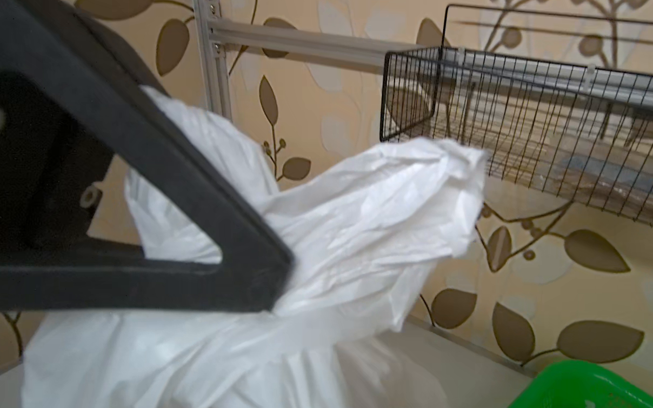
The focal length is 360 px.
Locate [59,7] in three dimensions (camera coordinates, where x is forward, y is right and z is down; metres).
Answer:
(0.087, -0.054, -0.037)

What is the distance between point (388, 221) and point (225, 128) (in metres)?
0.05

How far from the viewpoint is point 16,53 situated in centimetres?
7.5

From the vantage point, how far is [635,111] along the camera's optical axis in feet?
1.20

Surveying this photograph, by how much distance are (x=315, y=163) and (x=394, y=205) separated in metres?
0.62

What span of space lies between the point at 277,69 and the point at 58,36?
2.152 ft

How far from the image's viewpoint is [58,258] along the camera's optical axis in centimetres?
9.0

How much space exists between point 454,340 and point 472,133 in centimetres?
34.2

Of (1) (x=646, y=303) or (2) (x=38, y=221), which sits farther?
(1) (x=646, y=303)

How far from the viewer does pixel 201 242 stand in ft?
0.31

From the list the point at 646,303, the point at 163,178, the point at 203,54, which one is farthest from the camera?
the point at 203,54

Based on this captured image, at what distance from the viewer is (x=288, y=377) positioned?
0.08m

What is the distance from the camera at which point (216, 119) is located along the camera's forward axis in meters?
0.10

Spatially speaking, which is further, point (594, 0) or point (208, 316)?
point (594, 0)

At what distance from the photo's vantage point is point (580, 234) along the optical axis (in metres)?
0.45

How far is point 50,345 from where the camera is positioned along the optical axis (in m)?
0.11

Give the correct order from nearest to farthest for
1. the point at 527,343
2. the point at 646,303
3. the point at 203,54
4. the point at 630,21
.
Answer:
the point at 630,21
the point at 646,303
the point at 527,343
the point at 203,54

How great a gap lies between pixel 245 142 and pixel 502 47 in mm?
460

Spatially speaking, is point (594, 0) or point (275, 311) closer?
point (275, 311)

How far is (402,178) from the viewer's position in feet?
0.29

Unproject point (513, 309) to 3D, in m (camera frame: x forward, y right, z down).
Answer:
(0.535, 0.302, 0.158)

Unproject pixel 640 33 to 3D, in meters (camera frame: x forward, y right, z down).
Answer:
(0.360, 0.341, -0.173)

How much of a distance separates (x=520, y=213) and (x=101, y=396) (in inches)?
20.56
